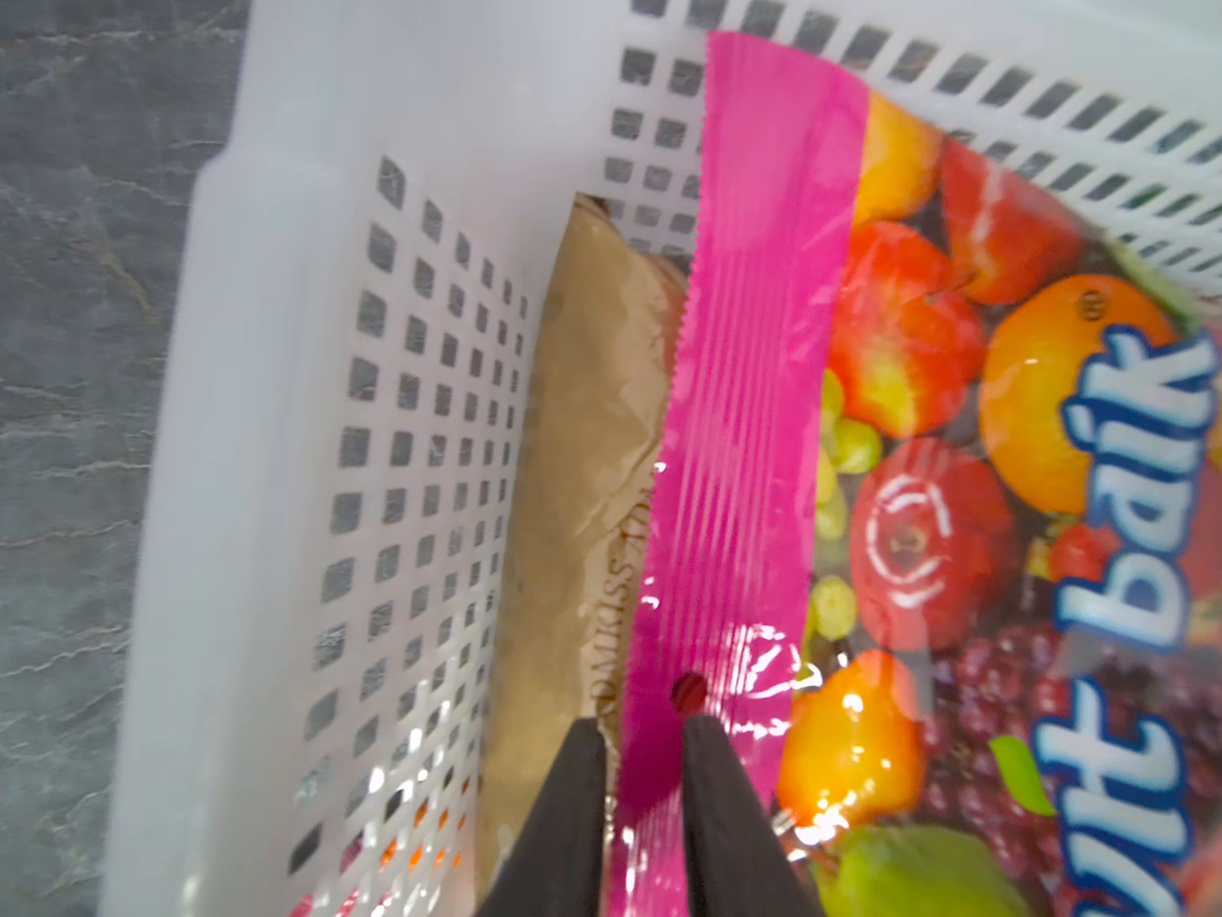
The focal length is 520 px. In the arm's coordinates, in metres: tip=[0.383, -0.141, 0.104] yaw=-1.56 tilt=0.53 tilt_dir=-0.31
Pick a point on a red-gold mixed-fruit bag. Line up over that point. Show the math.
Red-gold mixed-fruit bag: pixel (1004, 584)
Where the gripper would land: (636, 743)
Offset right in the image ≈ 0.080 m
Offset up in the image ≈ 0.024 m
Image right, in the arm's axes = (cos(yaw), sin(yaw)) = (cos(-1.56), sin(-1.56)) = (0.011, -1.000)
Image up, in the arm's axes = (-sin(yaw), cos(yaw)) = (1.000, 0.011)
Move = offset right × image right + offset up × image up = 0.080 × (0.011, -1.000) + 0.024 × (1.000, 0.011) = (0.025, -0.080) m
Goal = tip + move = (0.383, -0.141) + (0.025, -0.080) = (0.408, -0.221) m
Distance to move = √(0.025² + (-0.080)²) = 0.084 m
Lined up before the move (within 0.02 m)? 0.084 ≥ 0.02, so no
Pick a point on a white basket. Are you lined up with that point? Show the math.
White basket: pixel (424, 125)
Where the gripper would land: (636, 743)
Offset right in the image ≈ -0.036 m
Offset up in the image ≈ 0.100 m
Image right, in the arm's axes = (cos(yaw), sin(yaw)) = (cos(-1.56), sin(-1.56)) = (0.011, -1.000)
Image up, in the arm's axes = (-sin(yaw), cos(yaw)) = (1.000, 0.011)
Move = offset right × image right + offset up × image up = -0.036 × (0.011, -1.000) + 0.100 × (1.000, 0.011) = (0.100, 0.037) m
Goal = tip + move = (0.383, -0.141) + (0.100, 0.037) = (0.483, -0.104) m
Distance to move = √(0.100² + 0.037²) = 0.107 m
Lined up (within 0.02 m)? 0.107 ≥ 0.02, so no
